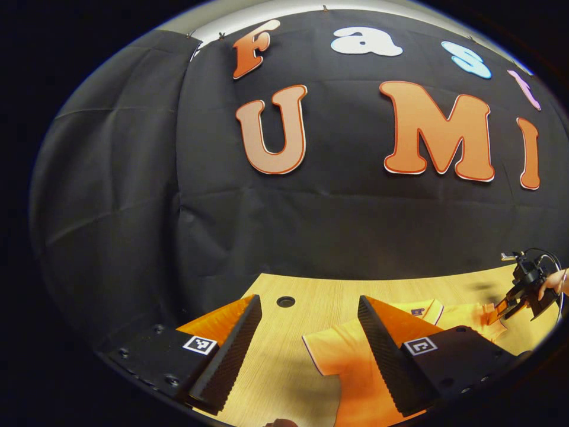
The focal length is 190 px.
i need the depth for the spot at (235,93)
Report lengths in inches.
22.2
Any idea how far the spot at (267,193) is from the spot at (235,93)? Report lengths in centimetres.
46.1
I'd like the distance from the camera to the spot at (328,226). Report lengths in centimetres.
52.1
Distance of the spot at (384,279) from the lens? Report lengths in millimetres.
491
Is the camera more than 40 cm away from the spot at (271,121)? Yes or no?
yes
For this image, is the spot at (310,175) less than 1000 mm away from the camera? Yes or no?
yes
